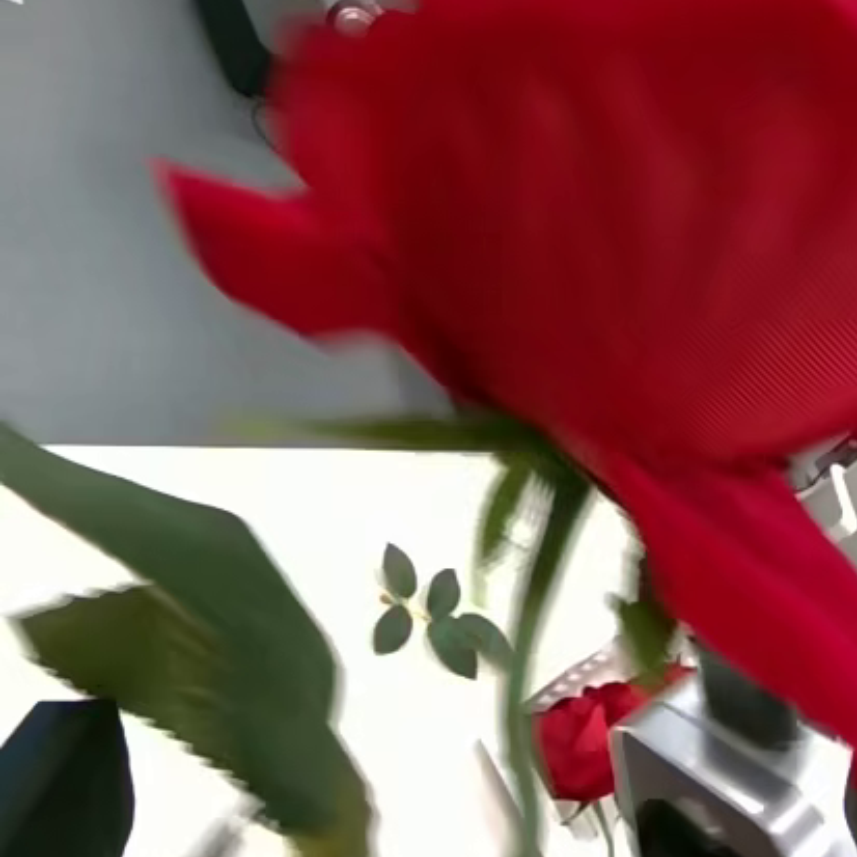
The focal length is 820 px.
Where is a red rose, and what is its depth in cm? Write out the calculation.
Position in the image: (571, 745)
Edges: (557, 798), (598, 687)
Apparent size = sqrt((598 - 557)^2 + (798 - 687)^2) = 118 px
True size ≈ 8.3 cm
Depth = focal length * true size / apparent size = 820 * 8.3 / 118 = 57.7 cm
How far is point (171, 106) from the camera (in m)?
2.308
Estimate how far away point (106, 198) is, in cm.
189.9
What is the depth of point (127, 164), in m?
2.020
